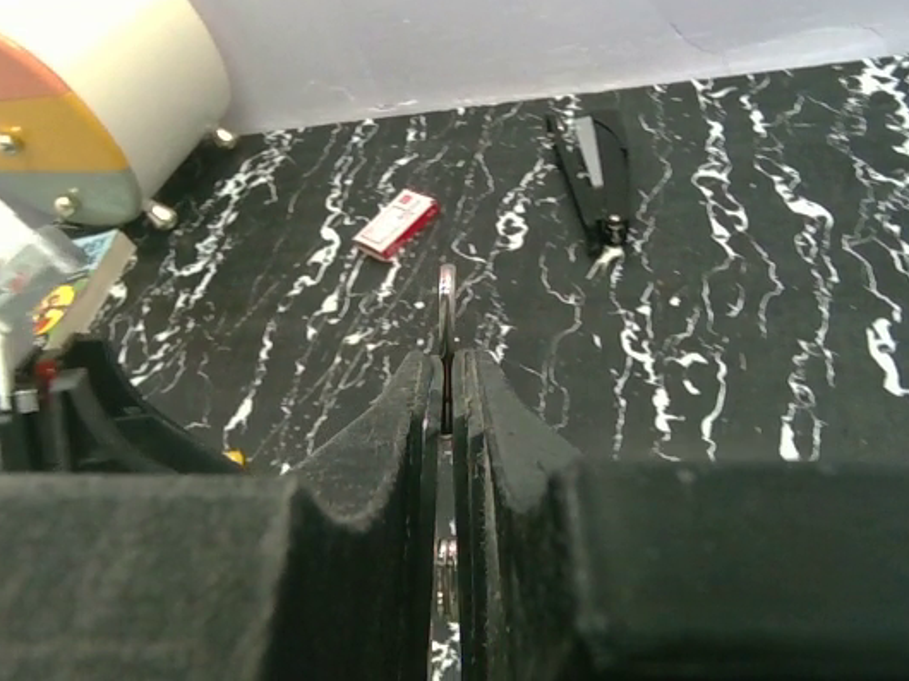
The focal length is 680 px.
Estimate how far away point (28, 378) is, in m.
0.292
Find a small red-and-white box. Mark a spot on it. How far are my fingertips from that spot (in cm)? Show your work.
Where the fingertips would meet: at (429, 352), depth ≈ 14.9 cm
Small red-and-white box: at (409, 213), depth ≈ 58.1 cm
Forward = object depth - fingertip depth = 58.1 - 14.9 = 43.2 cm
Right of the fingertips ≈ -4.1 cm
Down from the fingertips ≈ -7.0 cm
Total distance = sqrt(forward^2 + right^2 + down^2) = sqrt(43.2^2 + (-4.1)^2 + (-7.0)^2) = 44.0 cm
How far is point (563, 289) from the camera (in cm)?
49.2
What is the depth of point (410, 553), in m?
0.085
